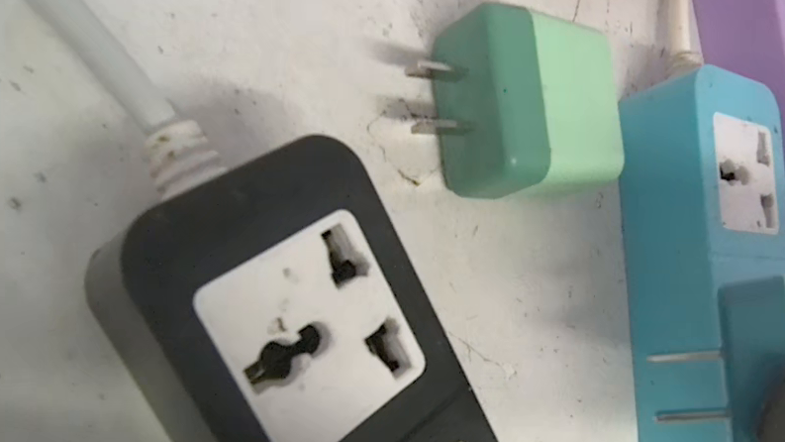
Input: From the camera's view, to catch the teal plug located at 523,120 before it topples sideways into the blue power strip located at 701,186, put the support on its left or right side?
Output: Right
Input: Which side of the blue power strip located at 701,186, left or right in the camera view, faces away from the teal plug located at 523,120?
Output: Right
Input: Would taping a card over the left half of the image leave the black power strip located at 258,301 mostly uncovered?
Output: No
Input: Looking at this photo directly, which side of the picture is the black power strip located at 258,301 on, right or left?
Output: Left
